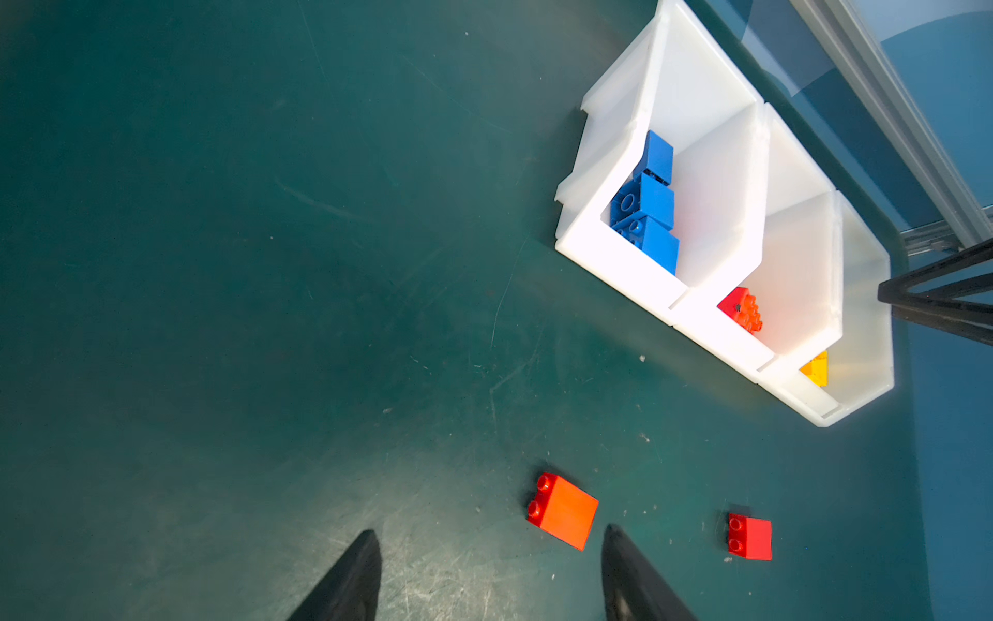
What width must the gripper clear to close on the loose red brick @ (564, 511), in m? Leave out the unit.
0.041

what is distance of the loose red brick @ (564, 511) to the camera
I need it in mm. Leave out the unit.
217

